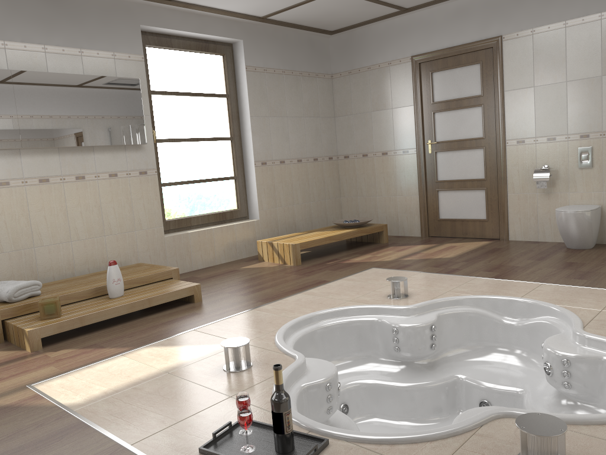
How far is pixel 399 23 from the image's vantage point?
6174 mm

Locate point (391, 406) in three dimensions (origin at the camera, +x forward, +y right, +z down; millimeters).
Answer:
(3274, 552, 1113)

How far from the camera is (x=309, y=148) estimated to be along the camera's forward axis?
21.9ft

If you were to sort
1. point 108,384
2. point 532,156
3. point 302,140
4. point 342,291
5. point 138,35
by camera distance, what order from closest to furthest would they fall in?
point 108,384 → point 342,291 → point 138,35 → point 532,156 → point 302,140

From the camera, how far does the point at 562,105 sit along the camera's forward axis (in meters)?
5.10

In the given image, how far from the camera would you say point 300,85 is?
6.52 metres

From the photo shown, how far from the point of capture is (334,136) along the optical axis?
7.02 metres

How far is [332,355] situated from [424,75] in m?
3.86

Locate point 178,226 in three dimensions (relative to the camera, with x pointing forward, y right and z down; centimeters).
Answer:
(546, -130, -2)

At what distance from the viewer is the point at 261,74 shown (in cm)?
604

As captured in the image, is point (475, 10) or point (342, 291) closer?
point (342, 291)

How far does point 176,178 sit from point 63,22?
175 cm

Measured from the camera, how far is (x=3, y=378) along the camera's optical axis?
2.80 m

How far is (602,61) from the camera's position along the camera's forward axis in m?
4.82

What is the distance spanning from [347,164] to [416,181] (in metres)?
1.08

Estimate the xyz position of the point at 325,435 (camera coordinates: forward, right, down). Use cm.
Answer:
(194, 8, 77)

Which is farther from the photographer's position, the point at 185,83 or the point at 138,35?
the point at 185,83

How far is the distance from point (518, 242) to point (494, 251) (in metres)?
0.53

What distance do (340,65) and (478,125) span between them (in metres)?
2.06

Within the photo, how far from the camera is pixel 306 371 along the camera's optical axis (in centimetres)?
267

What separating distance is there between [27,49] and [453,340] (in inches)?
155

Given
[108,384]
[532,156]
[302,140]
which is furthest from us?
[302,140]
